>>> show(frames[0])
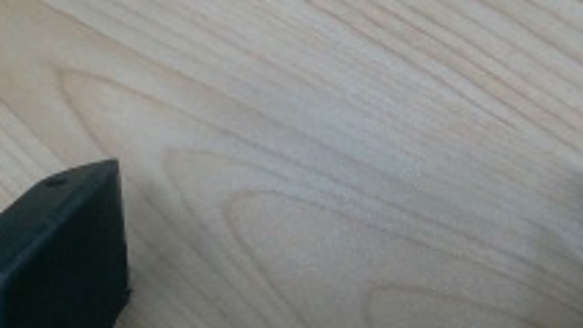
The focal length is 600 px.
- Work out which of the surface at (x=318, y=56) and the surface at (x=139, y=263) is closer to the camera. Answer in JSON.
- {"value": "surface at (x=139, y=263)"}
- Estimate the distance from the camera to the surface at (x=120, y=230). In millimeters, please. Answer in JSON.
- {"value_mm": 88}
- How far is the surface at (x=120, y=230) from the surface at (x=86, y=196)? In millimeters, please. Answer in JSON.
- {"value_mm": 11}
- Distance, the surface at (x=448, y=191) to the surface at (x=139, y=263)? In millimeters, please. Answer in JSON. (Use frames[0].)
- {"value_mm": 56}
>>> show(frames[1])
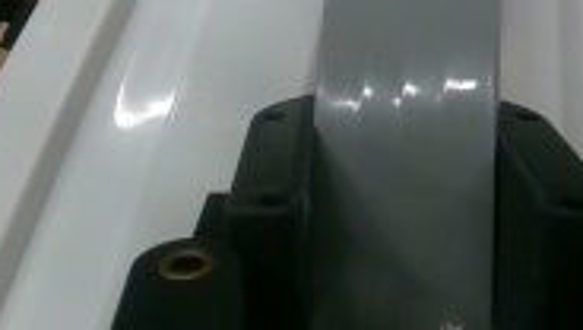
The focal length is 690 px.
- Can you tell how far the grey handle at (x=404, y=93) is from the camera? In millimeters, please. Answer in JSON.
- {"value_mm": 99}
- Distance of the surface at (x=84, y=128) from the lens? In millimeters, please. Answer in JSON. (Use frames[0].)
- {"value_mm": 117}
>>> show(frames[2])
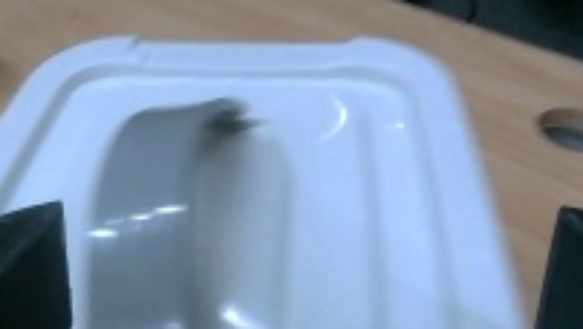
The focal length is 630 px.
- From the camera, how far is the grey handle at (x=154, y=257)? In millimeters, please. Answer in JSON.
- {"value_mm": 135}
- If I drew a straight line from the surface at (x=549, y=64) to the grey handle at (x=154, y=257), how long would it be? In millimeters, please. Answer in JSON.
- {"value_mm": 444}
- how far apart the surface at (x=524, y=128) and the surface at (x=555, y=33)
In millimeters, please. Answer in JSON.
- {"value_mm": 1537}
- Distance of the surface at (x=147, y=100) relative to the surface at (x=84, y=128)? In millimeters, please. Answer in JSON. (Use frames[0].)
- {"value_mm": 13}
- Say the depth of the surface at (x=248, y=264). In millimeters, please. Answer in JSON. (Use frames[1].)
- {"value_mm": 76}
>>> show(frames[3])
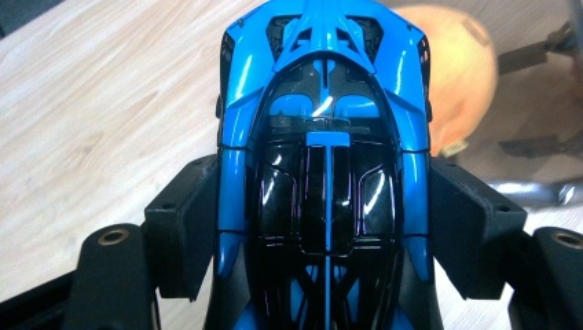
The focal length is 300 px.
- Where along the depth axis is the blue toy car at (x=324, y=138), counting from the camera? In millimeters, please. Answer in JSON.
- {"value_mm": 84}
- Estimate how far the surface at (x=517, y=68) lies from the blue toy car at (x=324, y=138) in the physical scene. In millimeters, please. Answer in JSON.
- {"value_mm": 305}
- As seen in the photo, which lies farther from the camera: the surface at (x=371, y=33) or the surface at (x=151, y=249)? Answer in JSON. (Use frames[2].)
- {"value": "surface at (x=371, y=33)"}
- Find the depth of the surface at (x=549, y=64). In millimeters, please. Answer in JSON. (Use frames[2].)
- {"value_mm": 505}
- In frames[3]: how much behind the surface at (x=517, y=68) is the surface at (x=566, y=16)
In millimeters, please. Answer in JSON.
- {"value_mm": 45}
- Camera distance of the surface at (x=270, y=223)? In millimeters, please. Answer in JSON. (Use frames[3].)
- {"value_mm": 81}
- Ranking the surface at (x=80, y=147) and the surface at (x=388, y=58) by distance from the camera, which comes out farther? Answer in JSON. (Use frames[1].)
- {"value": "surface at (x=80, y=147)"}
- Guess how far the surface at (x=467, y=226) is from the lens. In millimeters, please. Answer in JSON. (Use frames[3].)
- {"value_mm": 74}
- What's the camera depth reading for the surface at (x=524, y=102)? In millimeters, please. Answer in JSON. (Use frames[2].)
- {"value_mm": 467}
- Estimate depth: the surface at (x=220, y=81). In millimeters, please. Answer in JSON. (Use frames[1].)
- {"value_mm": 175}
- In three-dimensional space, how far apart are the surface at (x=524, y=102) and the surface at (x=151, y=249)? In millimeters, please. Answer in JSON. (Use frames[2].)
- {"value_mm": 389}
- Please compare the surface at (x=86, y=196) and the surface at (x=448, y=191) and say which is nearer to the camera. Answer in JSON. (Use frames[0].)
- {"value": "surface at (x=86, y=196)"}
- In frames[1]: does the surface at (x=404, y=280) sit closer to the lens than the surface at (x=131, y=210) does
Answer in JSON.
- {"value": true}
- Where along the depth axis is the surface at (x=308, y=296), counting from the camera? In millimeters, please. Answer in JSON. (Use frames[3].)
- {"value_mm": 78}
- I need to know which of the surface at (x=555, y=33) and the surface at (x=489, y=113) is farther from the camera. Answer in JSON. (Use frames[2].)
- {"value": "surface at (x=555, y=33)"}
